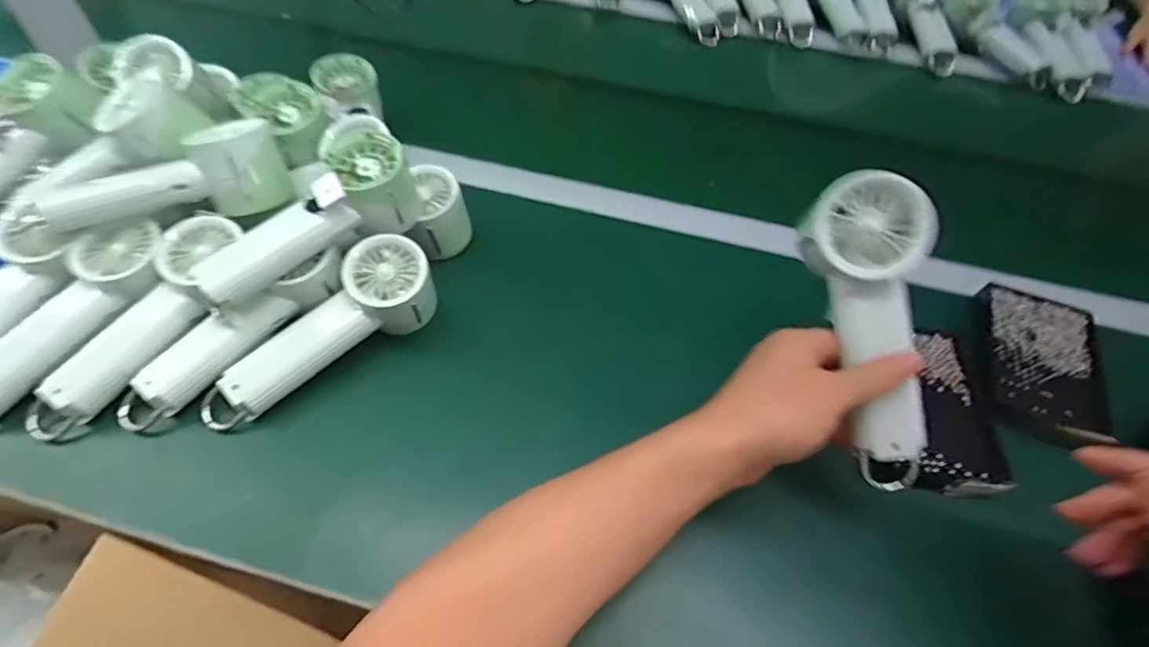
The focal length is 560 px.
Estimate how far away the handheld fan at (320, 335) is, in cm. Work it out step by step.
Endpoints: (200, 407), (433, 278)
Physical span ≈ 20.8 cm
Apparent span = √((433 - 200)² + (407 - 278)²) = 266 px
Distance = focal length × physical span / apparent span = 560 × 20.8 / 266 = 43.8 cm
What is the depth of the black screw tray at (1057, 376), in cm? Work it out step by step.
Endpoints: (985, 285), (1121, 444)
Physical span ≈ 17.4 cm
Apparent span = √((1121 - 985)² + (444 - 285)²) = 209 px
Distance = focal length × physical span / apparent span = 560 × 17.4 / 209 = 46.6 cm
